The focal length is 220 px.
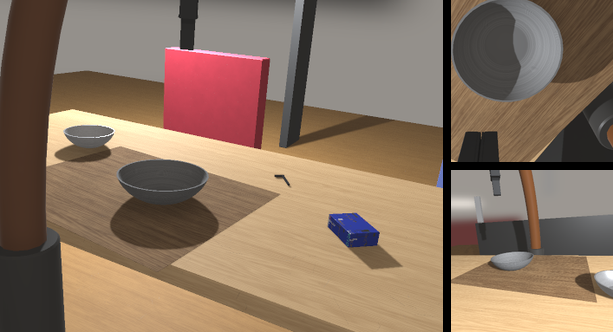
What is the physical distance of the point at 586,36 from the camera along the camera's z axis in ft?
1.19

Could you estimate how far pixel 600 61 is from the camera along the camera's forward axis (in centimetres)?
38.5

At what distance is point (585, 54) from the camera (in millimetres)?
376

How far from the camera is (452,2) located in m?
0.31

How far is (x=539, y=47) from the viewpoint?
349 mm

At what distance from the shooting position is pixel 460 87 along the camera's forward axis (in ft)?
1.24
